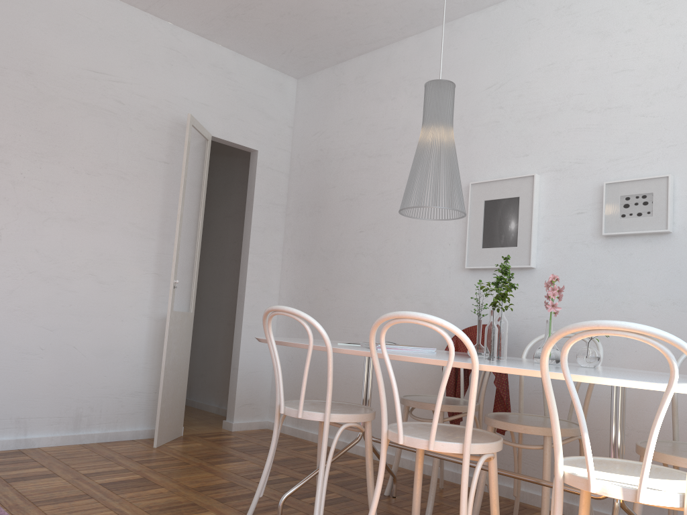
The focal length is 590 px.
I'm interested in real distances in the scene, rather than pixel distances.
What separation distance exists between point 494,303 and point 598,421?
1204mm

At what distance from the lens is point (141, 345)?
4.04m

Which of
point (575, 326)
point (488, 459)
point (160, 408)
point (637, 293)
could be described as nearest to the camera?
point (575, 326)

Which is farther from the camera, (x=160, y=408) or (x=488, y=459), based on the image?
(x=160, y=408)

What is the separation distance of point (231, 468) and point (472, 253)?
74.0 inches

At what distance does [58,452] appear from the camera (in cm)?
347

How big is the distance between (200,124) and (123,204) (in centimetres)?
78

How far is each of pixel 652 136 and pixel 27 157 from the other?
347 centimetres

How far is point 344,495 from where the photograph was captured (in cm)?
304

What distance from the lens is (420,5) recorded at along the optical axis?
148 inches

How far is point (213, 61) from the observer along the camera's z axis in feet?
14.7

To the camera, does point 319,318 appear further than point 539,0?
Yes

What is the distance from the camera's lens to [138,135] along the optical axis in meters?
4.05

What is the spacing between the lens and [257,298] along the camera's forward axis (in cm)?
473

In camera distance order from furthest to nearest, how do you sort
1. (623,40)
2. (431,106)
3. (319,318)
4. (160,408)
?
(319,318), (160,408), (623,40), (431,106)

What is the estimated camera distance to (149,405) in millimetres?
4073

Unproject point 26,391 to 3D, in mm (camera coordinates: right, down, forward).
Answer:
(-1883, 733, 3533)

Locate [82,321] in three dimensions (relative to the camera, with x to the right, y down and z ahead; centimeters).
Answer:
(-165, 34, 377)

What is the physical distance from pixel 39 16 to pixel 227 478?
2.96 m

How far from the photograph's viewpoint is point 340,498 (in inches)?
117

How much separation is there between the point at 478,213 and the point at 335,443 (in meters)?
1.80

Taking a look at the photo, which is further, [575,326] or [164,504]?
[164,504]

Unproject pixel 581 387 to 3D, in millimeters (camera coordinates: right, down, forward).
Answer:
(1209, 607, 3023)
